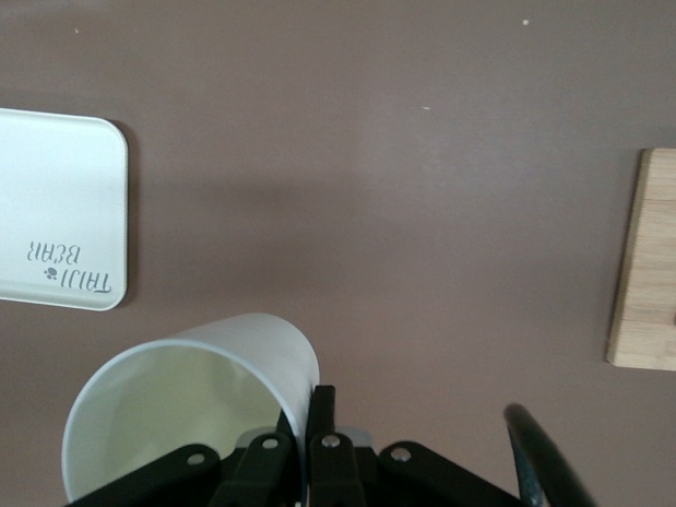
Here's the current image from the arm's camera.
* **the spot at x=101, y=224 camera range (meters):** 0.485
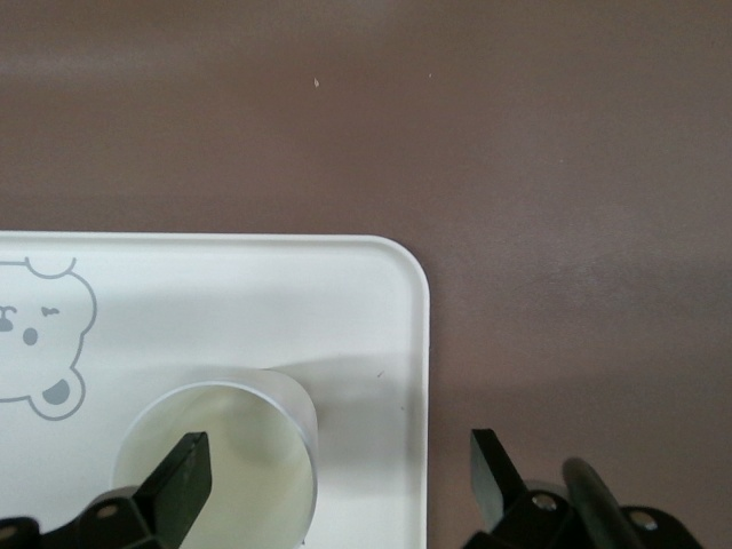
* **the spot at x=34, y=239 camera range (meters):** 0.245
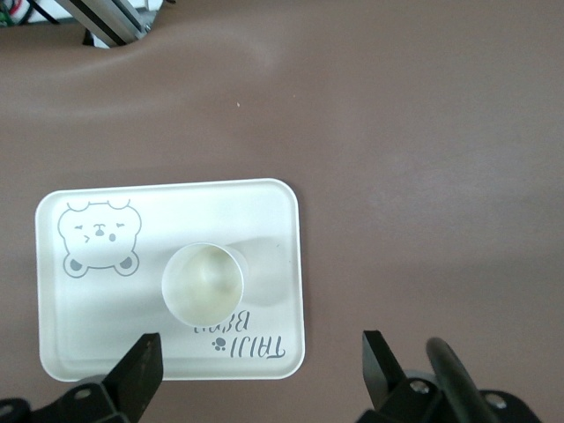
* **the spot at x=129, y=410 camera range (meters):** 0.118
